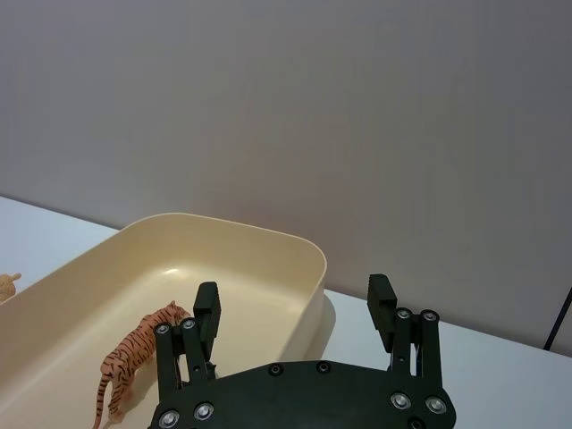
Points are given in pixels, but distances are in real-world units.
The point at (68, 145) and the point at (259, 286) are 36cm apart.
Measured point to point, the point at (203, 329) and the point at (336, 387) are 7cm apart.
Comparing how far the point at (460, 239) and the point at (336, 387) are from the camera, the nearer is the point at (336, 387).
